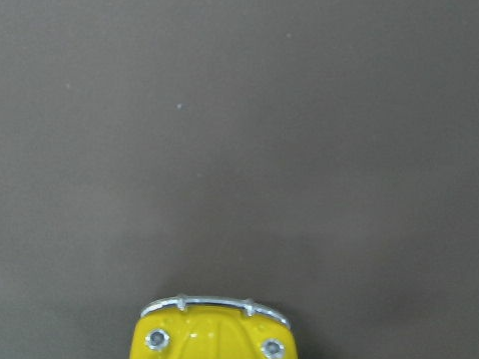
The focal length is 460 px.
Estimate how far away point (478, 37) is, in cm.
13.8
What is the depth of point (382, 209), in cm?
14.7
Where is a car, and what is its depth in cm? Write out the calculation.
Location: (191, 339)
Edges: (132, 339), (294, 339)
Span in pixels = 294 - 132 = 162 px
Actual span ~ 4.5 cm
Depth = focal length * actual span / span in pixels = 460 * 4.5 / 162 = 12.8 cm
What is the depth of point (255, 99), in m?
0.144
